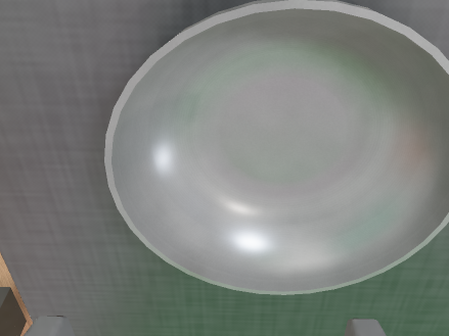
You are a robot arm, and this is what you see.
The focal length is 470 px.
How much distance separates the camera from the bowl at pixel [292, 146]?
0.244 meters
For the next grasp on the bowl, shift left or shift right?
right
Would the gripper have to move left or right to meet the spot at pixel [436, 177]?
right
How far does the arm still need to advance before the fingertips are even with the spot at pixel [245, 169]?
0.134 meters
Does aligning the hand with the spot at pixel [413, 20] involve moving right?
yes
If I wanted my jaws lined up with the spot at pixel [245, 169], how far would I slide sideways?
right: 0.008 meters
Teleop check — nudging the hand 0.2 meters forward, would it still be short of the spot at pixel [436, 177]?
no
